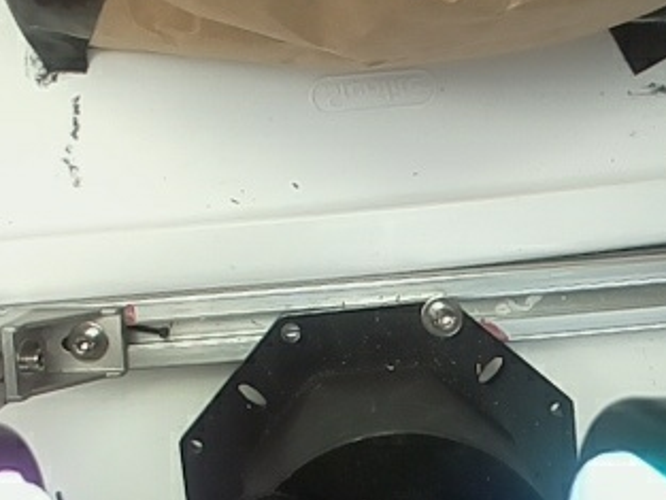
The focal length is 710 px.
If I'm looking through this camera, how far away is the white tabletop at (x=390, y=167) in centimeters?
Answer:
28.5 centimeters
What's the camera's distance to point (x=92, y=401) in centimeters?
Answer:
28.3 centimeters
Depth of point (x=169, y=207) from the viewer in centimeters?
Answer:
28.2 centimeters
distance from camera to point (x=428, y=213) in centimeters?
Answer:
28.2 centimeters
depth from camera for point (x=486, y=303)
Report lengths in centimeters.
Answer:
28.6 centimeters
What's the camera depth reading for point (x=554, y=184) in centimeters?
Answer:
28.6 centimeters
Where along the depth axis is point (x=230, y=81), counting from the camera in centimeters?
Answer:
28.3 centimeters
Could you estimate how far point (x=581, y=139) is from the camera in centimeters?
Answer:
28.7 centimeters
